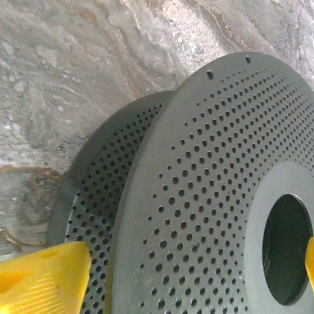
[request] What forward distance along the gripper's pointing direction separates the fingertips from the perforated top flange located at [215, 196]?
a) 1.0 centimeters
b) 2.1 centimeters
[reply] a) 1.0 centimeters
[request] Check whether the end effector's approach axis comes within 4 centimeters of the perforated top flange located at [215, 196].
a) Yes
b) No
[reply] a) Yes
